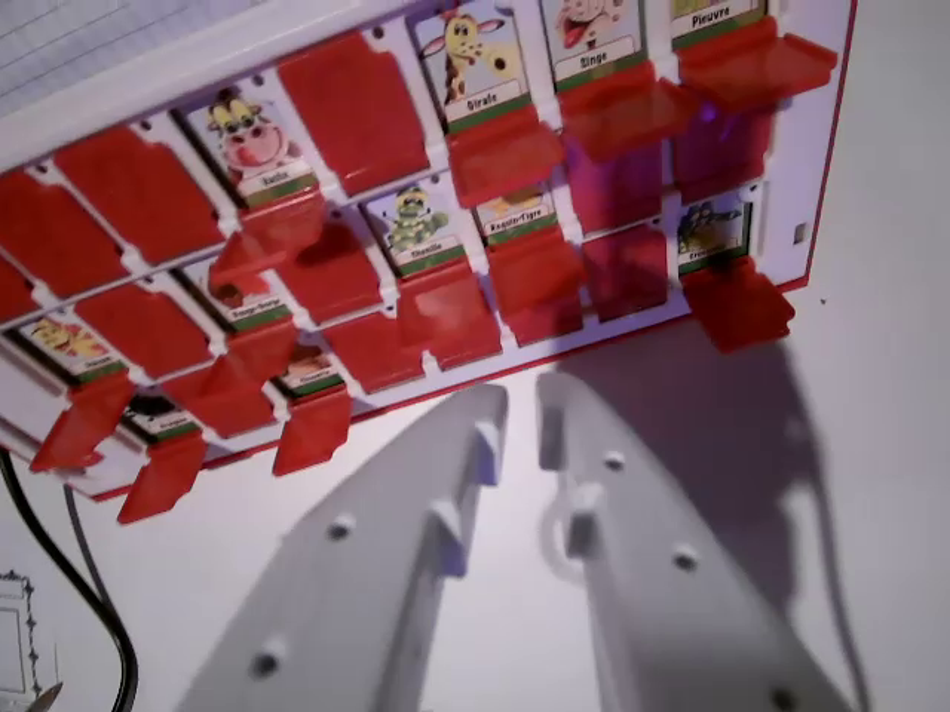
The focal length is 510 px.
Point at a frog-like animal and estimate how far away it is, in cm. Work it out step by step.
Position in the image: (417, 224)
Edges: (388, 242), (426, 204)
Span in pixels = √((426 − 388)² + (242 − 204)²) = 54 px
Real span ≈ 1.8 cm
Depth = focal length × real span / span in pixels = 510 × 1.8 / 54 = 17.0 cm
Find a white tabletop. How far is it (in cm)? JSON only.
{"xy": [891, 490], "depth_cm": 19.9}
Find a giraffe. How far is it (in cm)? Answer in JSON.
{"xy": [472, 57], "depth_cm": 13.0}
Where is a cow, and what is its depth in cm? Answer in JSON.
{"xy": [245, 143], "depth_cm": 13.8}
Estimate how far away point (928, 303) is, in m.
0.197
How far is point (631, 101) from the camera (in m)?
0.127
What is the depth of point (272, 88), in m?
0.124
